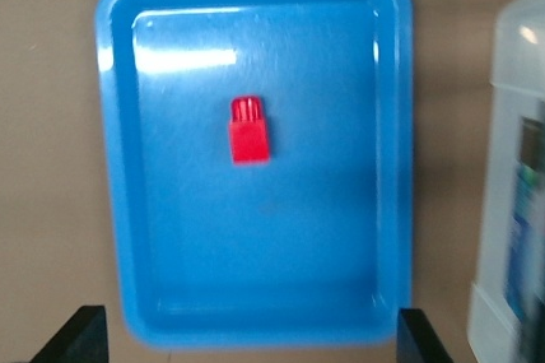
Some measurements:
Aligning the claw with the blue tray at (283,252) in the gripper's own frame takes 1.0 cm to the right and 6.2 cm down.
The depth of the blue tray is 47.1 cm.
